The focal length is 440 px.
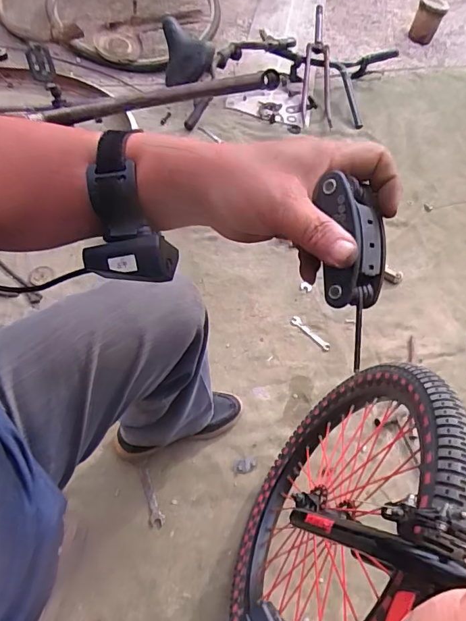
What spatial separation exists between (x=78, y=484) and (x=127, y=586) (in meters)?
0.205

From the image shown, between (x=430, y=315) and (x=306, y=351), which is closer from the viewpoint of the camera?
(x=306, y=351)

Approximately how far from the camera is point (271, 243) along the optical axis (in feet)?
4.000

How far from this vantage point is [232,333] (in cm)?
106.0

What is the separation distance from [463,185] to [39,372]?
147.1 cm

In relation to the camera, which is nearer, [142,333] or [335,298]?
[335,298]

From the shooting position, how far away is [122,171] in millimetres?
318

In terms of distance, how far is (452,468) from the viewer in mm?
442

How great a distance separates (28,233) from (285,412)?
0.726 metres

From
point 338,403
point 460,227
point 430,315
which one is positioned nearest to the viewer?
point 338,403

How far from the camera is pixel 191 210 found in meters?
0.327

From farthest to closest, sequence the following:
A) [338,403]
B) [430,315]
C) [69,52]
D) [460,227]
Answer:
[69,52] > [460,227] > [430,315] > [338,403]

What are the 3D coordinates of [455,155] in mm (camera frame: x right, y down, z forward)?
(739, -507, 1538)

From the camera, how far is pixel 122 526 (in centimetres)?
79.9

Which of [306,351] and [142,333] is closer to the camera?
[142,333]

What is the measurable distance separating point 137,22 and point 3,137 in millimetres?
1584

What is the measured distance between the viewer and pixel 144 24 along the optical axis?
1.624 m

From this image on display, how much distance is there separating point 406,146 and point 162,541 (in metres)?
1.427

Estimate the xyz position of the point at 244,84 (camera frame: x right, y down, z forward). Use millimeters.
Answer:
(24, -505, 1053)

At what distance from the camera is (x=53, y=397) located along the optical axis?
44.8 cm

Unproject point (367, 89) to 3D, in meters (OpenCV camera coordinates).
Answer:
(0.491, -0.797, 1.708)

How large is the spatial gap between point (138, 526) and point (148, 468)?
11.0 cm

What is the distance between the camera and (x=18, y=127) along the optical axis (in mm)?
337
